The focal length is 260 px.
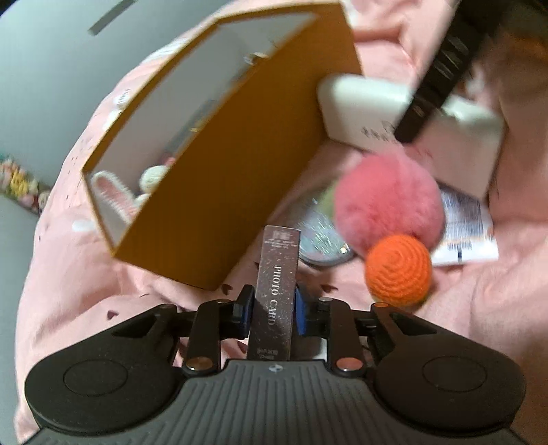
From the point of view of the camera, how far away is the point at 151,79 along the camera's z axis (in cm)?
27.5

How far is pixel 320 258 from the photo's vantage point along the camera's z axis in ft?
0.668

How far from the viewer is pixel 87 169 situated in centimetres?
26.8

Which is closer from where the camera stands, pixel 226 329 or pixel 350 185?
pixel 226 329

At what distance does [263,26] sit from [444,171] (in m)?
0.292

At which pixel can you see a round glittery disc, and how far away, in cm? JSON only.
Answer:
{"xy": [320, 240], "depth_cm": 21.0}

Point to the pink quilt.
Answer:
(486, 308)

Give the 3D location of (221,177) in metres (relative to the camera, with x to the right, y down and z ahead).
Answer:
(-0.039, -0.037, 0.183)

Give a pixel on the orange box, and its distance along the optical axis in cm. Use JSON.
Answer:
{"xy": [240, 178], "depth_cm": 19.7}

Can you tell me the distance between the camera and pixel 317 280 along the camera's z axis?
0.198 m

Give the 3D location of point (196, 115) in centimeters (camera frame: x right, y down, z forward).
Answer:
(-12.0, -17.4, 35.3)

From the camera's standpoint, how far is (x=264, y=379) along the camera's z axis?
2.19 inches

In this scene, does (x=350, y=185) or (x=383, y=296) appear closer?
(x=383, y=296)

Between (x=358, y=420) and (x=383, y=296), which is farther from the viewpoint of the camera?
(x=383, y=296)

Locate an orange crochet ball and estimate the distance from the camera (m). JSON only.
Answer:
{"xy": [397, 269], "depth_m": 0.124}

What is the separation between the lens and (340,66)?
8.33 inches

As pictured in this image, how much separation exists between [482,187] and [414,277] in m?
0.086

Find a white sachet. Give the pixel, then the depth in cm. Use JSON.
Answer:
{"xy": [469, 236], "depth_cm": 14.7}

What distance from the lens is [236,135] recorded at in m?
0.174

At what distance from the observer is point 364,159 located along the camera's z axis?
0.174 m

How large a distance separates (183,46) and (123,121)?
13.8 cm

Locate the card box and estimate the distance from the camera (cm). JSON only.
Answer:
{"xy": [276, 294], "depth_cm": 13.5}

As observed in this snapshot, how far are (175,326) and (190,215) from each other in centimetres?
10.4
